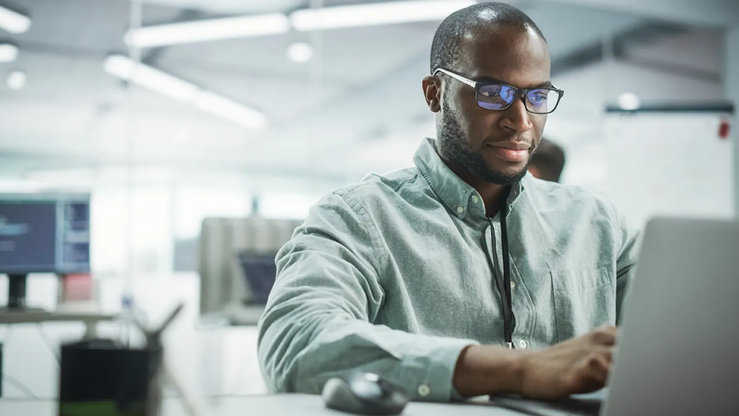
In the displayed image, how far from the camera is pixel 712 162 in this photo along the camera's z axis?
475 cm

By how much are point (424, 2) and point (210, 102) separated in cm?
162

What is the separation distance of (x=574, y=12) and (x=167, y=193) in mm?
3066

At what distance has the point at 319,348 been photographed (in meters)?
0.84

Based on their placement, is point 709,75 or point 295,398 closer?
point 295,398

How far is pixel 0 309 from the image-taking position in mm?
2780

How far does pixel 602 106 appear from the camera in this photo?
496cm

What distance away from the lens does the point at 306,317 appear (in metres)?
0.90

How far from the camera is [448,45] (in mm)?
1331

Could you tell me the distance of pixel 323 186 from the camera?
4.59m

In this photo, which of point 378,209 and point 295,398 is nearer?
point 295,398

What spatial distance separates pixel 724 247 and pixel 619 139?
14.5 feet

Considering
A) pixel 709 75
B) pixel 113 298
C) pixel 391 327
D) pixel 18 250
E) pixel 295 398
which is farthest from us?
pixel 709 75

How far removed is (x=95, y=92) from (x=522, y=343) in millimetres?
3671

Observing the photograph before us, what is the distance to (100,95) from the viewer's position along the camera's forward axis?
414 cm

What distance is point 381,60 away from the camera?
4656 mm

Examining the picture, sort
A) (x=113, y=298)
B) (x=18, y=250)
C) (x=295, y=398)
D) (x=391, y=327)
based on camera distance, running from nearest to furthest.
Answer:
(x=295, y=398) → (x=391, y=327) → (x=18, y=250) → (x=113, y=298)

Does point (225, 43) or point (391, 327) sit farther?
point (225, 43)

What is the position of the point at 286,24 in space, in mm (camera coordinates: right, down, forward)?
(-547, -1212, 4458)

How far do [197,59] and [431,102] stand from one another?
3281 mm

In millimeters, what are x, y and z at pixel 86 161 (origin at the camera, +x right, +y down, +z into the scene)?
(-1741, -287, 4135)

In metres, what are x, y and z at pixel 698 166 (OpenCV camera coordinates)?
(2.31, -0.29, 4.73)

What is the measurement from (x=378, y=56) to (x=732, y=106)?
259 cm
